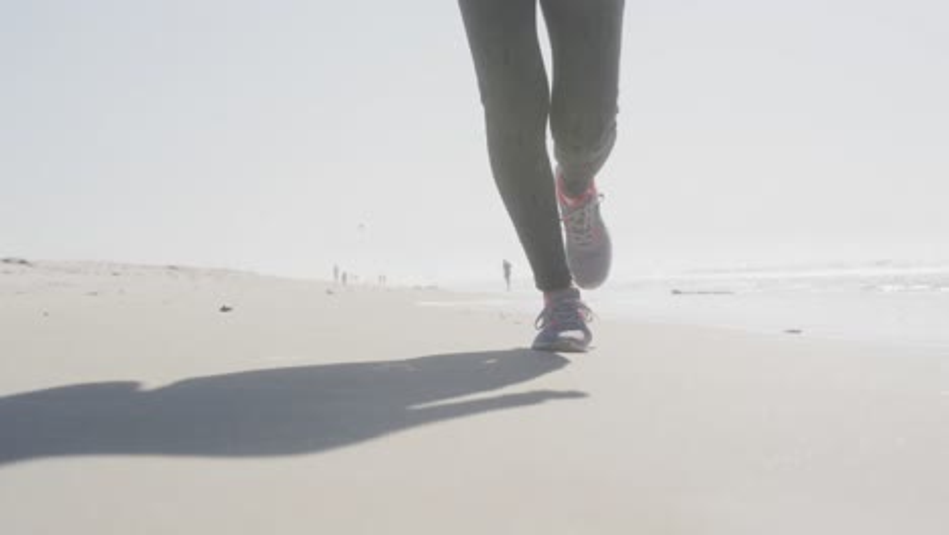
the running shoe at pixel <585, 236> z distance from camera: 2487 millimeters.
